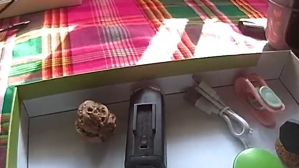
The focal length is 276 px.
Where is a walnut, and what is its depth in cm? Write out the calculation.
Location: (95, 120)
Endpoints: (76, 116), (116, 127)
Size in pixels = sqrt((116 - 76)^2 + (127 - 116)^2) = 41 px
Real size ≈ 2.8 cm
Depth = focal length * real size / size in pixels = 276 * 2.8 / 41 = 18.8 cm
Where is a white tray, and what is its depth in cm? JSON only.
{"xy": [28, 104], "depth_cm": 20.1}
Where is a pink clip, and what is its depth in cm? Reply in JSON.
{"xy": [259, 92], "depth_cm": 20.5}
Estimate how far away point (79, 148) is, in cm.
19.3
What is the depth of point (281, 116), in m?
0.217
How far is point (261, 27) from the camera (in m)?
0.308
